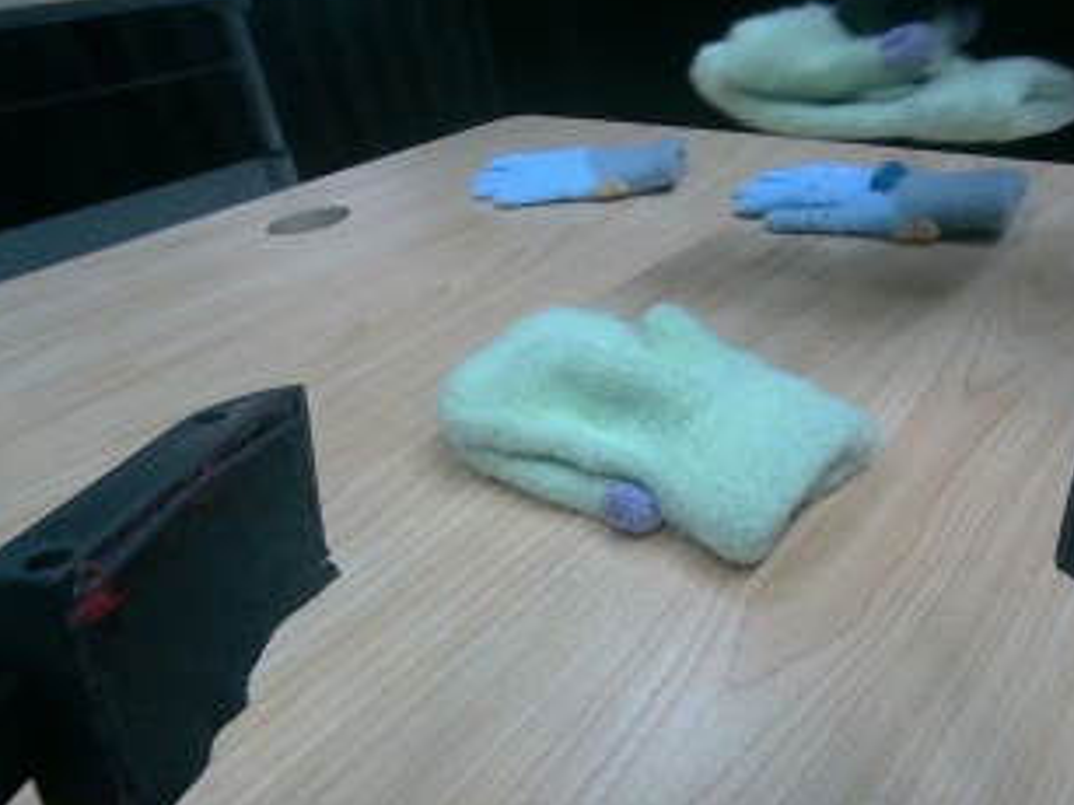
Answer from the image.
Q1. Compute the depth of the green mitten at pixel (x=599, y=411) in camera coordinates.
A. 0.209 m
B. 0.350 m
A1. A.

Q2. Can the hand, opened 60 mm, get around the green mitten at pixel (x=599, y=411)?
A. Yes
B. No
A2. B.

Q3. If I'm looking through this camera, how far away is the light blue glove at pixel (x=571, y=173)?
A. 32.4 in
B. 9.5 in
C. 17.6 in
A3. C.

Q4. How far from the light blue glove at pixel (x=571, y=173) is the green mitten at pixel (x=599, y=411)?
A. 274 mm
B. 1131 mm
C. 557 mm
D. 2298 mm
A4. A.

